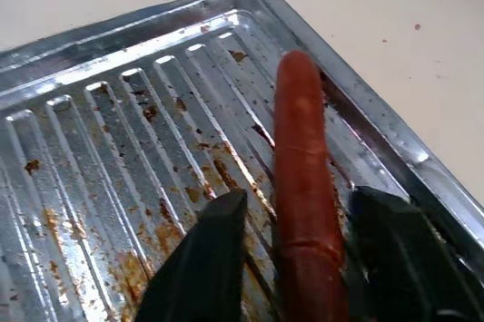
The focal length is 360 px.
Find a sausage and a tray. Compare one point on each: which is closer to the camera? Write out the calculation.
Sausage: pixel (310, 254), depth ≈ 8.9 cm
Tray: pixel (136, 113), depth ≈ 12.9 cm
Depths: 8.9 < 12.9
Answer: sausage
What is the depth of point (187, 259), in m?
0.07
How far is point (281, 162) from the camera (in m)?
0.11
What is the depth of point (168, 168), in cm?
11.9
